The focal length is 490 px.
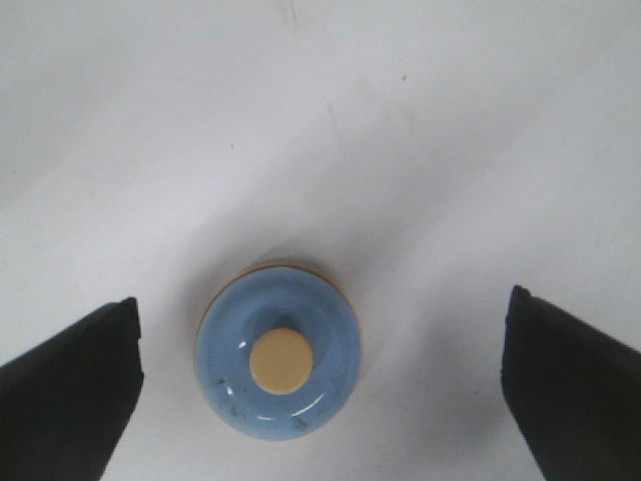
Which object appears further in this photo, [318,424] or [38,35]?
[38,35]

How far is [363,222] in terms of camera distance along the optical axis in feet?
0.675

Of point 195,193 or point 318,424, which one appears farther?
point 195,193

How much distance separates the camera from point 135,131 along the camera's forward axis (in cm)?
20.3

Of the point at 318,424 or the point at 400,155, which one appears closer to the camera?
the point at 318,424

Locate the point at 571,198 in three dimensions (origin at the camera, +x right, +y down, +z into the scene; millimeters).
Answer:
(109, -8, 216)

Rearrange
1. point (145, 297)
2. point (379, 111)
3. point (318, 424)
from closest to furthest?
point (318, 424) < point (145, 297) < point (379, 111)

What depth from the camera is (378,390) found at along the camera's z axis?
195 mm

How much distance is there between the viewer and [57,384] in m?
0.073

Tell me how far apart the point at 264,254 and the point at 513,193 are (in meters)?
0.110

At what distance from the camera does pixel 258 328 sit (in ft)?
0.536

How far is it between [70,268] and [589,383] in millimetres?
181

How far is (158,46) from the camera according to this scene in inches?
8.23

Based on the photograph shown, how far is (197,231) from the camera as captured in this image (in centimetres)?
19.9

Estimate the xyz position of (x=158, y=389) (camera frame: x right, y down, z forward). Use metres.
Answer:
(-0.062, 0.065, 0.188)

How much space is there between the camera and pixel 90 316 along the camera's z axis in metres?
0.089

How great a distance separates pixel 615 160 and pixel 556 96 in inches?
1.52

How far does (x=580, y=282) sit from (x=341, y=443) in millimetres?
120

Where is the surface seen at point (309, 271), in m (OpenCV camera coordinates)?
(-0.005, 0.022, 0.201)

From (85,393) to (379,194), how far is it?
148 millimetres

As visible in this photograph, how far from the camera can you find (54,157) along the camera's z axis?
7.80 inches

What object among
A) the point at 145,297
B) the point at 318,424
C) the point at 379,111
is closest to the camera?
the point at 318,424
